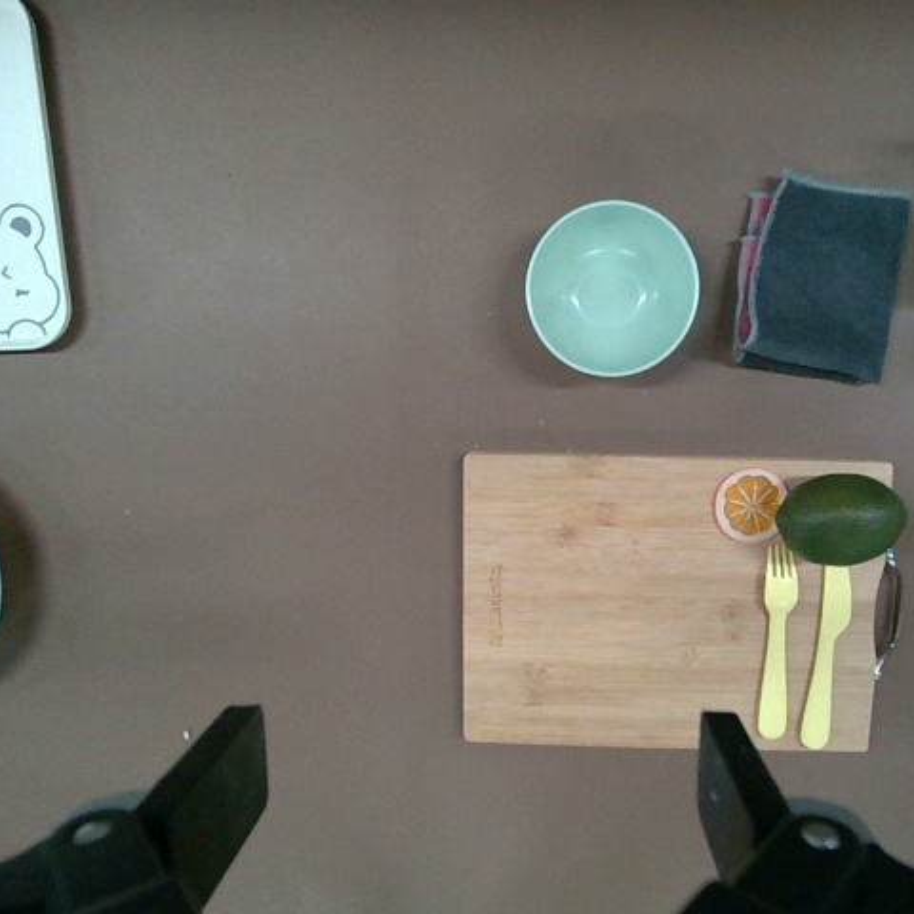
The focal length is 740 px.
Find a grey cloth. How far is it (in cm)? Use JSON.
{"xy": [814, 309], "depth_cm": 54.0}
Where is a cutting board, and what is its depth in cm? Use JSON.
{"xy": [615, 619], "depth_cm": 58.5}
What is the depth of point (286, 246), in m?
0.570
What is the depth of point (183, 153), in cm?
56.3
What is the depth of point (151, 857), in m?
0.104
